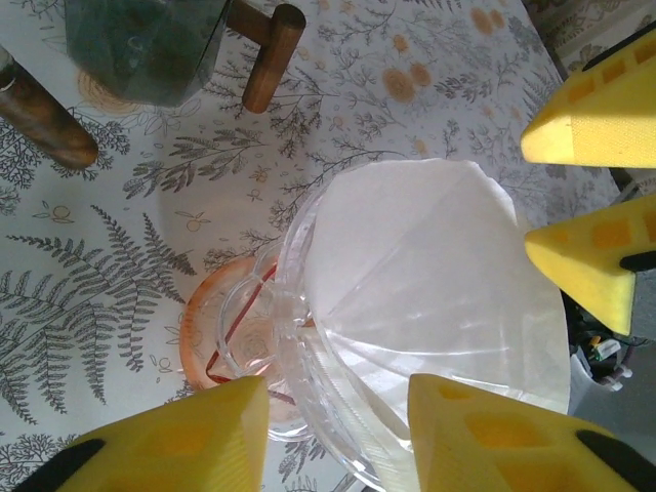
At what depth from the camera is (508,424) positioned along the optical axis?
7.0 cm

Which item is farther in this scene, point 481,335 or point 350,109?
point 350,109

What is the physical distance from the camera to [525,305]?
0.148m

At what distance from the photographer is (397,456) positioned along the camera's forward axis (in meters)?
0.100

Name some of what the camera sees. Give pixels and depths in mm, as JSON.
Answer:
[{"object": "white paper filter", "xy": [442, 278], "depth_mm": 157}]

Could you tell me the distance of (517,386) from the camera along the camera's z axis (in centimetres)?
14.0

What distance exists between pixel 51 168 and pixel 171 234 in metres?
0.075

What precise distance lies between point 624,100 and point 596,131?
0.046ft

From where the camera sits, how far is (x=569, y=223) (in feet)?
0.422

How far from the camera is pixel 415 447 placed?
0.088 metres

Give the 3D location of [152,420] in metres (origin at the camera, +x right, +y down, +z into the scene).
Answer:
(-0.032, 0.031, 0.070)

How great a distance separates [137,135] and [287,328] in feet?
0.705

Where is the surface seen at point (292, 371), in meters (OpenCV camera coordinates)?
(-0.010, 0.032, 0.101)

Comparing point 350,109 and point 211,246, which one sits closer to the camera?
point 211,246

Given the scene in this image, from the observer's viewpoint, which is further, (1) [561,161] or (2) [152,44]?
(2) [152,44]

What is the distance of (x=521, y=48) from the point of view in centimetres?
55.5

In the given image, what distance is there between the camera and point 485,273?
153 mm

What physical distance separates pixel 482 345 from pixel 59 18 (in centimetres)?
31.1
